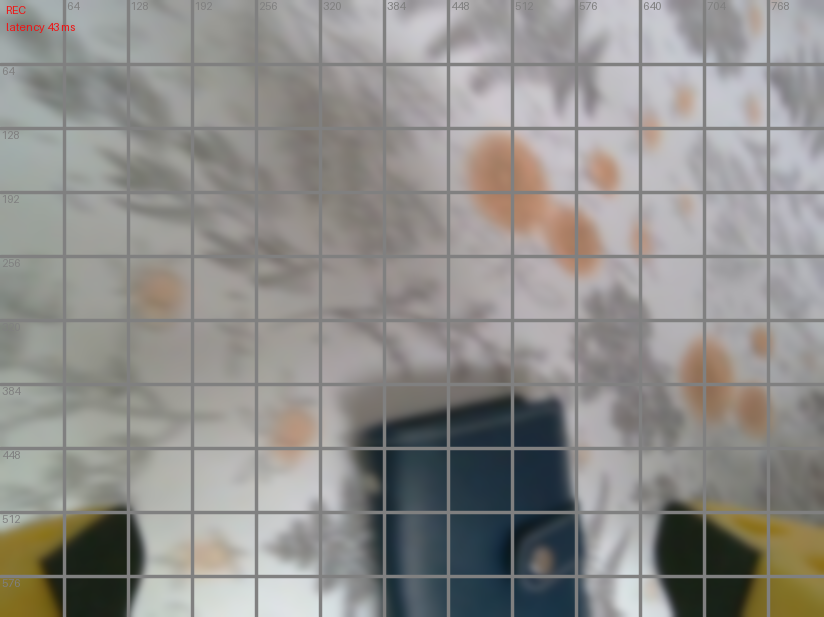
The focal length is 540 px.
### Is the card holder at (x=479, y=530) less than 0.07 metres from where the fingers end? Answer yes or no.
no

